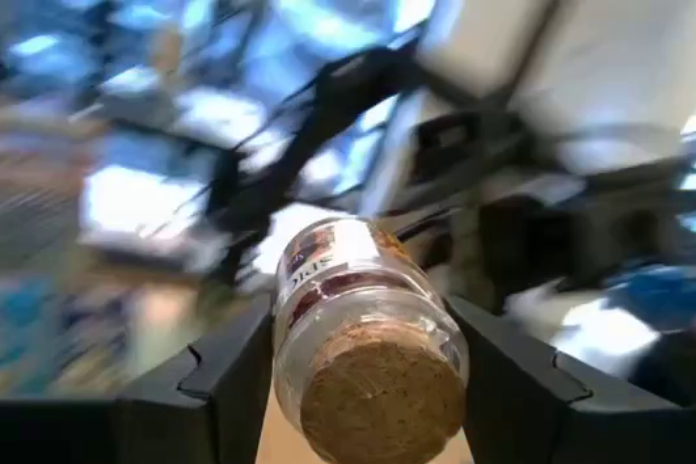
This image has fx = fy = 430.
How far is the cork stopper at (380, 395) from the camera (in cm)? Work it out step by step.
Actual size ≈ 3.0 cm
Edge pixels: (302, 395), (464, 395)
Size in pixels = 464 - 302 = 162 px
Depth = focal length × actual size / size in pixels = 430 × 3.0 / 162 = 8.0 cm
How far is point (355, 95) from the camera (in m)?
0.504
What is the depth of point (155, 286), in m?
0.664
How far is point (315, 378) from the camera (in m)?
0.076
